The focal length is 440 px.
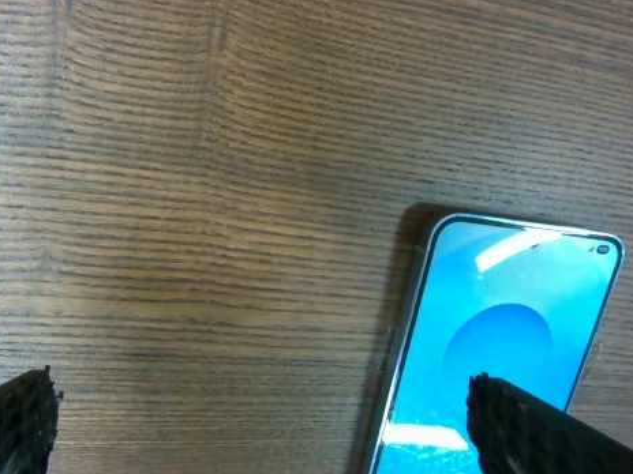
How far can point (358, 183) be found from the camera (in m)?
0.130

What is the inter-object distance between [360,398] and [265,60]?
109 millimetres

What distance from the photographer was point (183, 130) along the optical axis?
0.112 metres

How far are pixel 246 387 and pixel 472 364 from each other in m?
0.074

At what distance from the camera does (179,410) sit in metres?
0.131

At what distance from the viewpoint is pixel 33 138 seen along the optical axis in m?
0.102

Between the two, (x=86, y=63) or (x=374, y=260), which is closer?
(x=86, y=63)

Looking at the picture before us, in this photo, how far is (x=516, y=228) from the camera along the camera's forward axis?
0.460ft

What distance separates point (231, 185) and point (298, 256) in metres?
0.029

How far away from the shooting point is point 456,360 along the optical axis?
5.80 inches

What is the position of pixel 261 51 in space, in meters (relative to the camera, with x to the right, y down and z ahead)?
(-0.015, -0.048, 0.114)

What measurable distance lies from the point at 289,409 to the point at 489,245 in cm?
8.0

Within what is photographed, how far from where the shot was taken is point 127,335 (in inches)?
4.76

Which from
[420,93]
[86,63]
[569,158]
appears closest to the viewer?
[86,63]

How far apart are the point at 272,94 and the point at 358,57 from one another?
2.6cm

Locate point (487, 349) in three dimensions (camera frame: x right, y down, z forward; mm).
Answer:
(55, 37, 149)

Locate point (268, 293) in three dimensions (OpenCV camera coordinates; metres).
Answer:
(-0.015, 0.017, 0.130)

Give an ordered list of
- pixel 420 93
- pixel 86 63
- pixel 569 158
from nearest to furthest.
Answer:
pixel 86 63 < pixel 420 93 < pixel 569 158

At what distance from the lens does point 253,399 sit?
5.41 inches

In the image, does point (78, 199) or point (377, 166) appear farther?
point (377, 166)

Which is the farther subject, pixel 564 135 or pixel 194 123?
pixel 564 135

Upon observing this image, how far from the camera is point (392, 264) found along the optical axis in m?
0.140

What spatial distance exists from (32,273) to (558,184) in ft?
0.526
